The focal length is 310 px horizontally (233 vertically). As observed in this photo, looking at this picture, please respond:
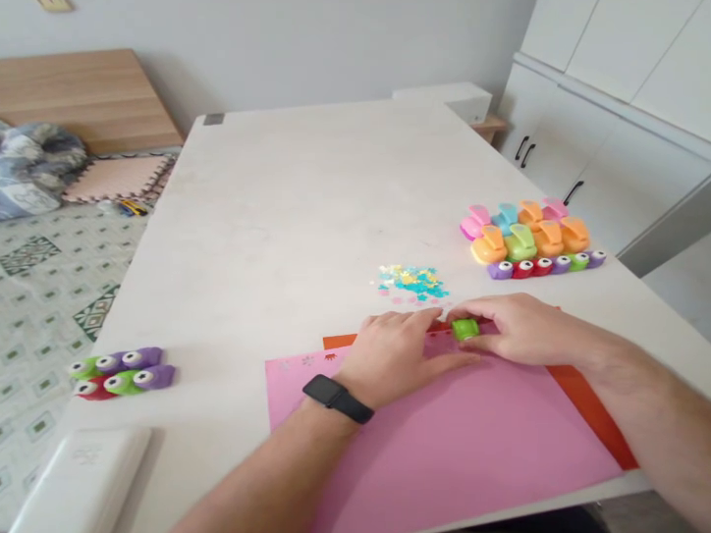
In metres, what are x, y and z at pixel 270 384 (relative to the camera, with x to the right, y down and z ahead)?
(-0.091, 0.168, 0.321)

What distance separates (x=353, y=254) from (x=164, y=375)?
0.30 m

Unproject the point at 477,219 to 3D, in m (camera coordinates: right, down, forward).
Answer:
(0.186, -0.093, 0.463)

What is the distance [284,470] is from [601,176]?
4.211ft

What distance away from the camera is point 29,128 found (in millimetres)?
1219

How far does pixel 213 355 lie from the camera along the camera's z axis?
1.171 feet

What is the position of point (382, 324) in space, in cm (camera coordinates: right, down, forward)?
(2.6, 7.5, 28.8)

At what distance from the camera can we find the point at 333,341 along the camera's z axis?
0.36 metres

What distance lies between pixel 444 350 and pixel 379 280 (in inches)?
6.02

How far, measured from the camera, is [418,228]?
511mm

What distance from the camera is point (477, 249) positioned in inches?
17.49

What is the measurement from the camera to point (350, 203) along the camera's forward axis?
0.57 metres

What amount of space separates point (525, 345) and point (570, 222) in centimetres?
29.2

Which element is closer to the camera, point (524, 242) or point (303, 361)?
point (303, 361)

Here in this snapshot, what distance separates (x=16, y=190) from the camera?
1.15 meters

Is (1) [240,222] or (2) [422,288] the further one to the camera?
(1) [240,222]

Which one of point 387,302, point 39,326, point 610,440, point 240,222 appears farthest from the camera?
point 39,326

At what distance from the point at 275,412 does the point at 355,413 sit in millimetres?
112

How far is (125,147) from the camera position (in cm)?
147.6

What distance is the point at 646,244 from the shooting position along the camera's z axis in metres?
1.38

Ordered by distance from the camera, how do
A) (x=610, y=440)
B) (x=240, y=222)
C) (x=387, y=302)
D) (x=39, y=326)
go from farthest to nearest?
(x=39, y=326) > (x=240, y=222) > (x=387, y=302) > (x=610, y=440)

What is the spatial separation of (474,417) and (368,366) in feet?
0.44
